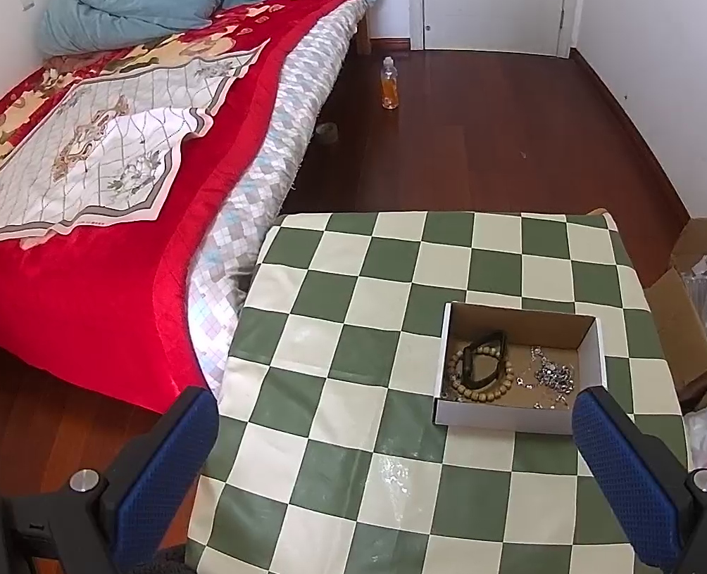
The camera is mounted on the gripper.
Measured from the camera, the red quilt at (91, 284) sits behind the green-and-cream checkered table at (360, 418) by 11.6 centimetres.
From the viewpoint of this photo, the shallow white cardboard box at (593, 340) is 43.5 centimetres away.
Of the spot at (521, 182) and the spot at (356, 224), the one farther from the camera is the spot at (521, 182).
